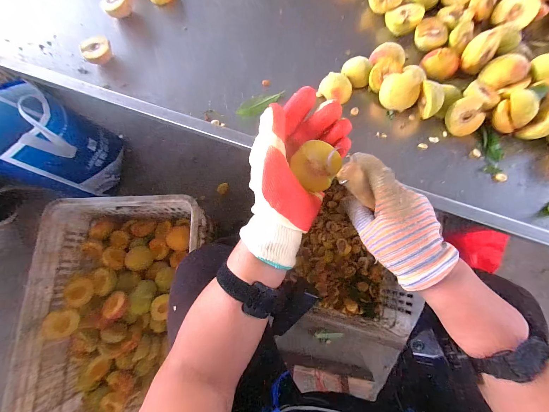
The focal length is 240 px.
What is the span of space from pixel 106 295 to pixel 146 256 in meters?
0.124

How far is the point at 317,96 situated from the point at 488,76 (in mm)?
308

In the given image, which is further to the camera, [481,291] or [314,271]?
[314,271]

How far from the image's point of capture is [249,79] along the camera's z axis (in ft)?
1.616

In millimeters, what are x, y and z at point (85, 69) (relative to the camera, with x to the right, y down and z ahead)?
(-398, -288, 513)

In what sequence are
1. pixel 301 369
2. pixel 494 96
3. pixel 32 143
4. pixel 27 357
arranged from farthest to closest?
pixel 301 369, pixel 32 143, pixel 27 357, pixel 494 96

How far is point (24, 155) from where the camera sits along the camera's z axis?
60.1cm

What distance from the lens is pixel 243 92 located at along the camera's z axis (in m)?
0.483

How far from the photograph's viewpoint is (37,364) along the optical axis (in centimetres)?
53.4

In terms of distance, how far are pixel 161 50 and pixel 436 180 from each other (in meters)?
0.601

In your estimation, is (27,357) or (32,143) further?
(32,143)

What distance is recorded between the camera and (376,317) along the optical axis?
0.658m

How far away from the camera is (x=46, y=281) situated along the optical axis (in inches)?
22.26

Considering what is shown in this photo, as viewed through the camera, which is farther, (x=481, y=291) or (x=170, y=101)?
(x=170, y=101)

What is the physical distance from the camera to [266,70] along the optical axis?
1.637 ft

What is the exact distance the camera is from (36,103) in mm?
575

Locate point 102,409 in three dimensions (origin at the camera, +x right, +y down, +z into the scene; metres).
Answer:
(-0.419, 0.497, 0.595)

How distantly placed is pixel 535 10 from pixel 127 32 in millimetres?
803

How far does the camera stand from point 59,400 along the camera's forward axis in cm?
58.1

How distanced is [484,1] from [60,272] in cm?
109.4

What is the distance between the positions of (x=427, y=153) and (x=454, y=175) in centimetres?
5.8

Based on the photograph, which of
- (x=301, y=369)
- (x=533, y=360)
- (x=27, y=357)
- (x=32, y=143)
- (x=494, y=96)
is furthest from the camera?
(x=301, y=369)

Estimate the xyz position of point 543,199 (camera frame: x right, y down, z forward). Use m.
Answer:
(0.456, -0.011, 0.414)
